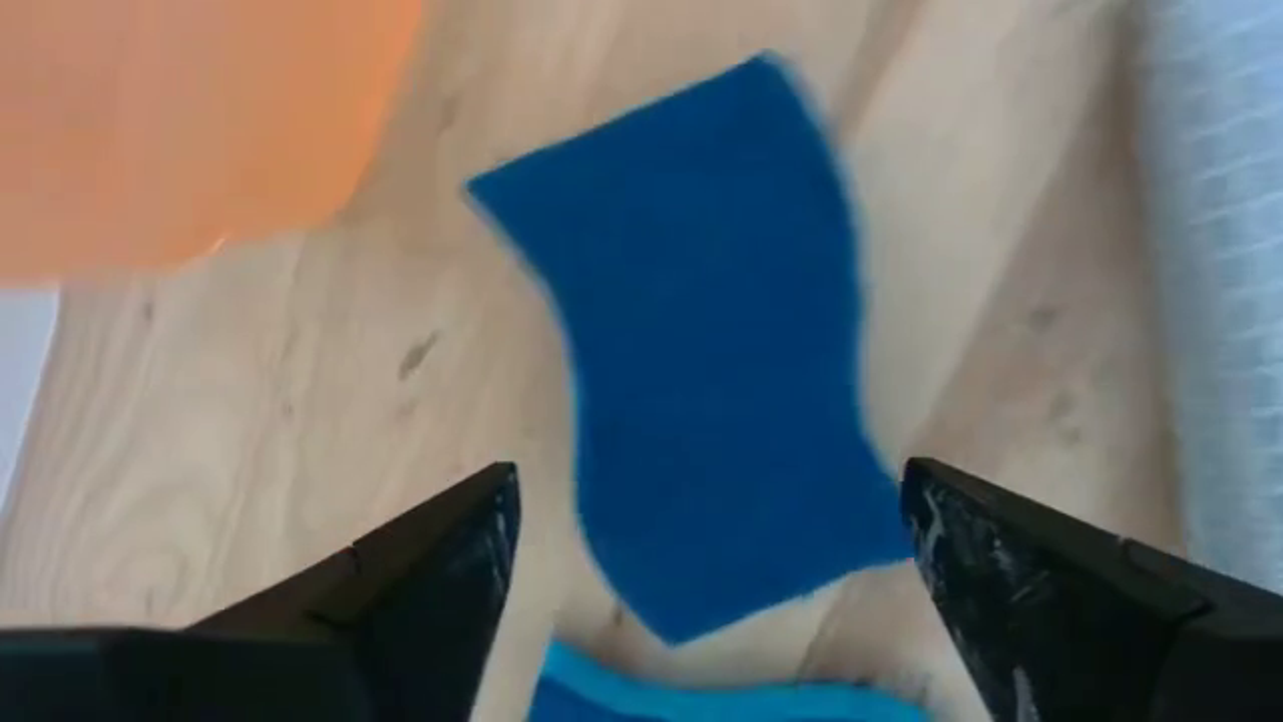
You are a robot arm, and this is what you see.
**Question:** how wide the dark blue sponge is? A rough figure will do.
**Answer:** 66 millimetres

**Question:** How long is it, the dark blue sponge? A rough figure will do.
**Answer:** 116 millimetres

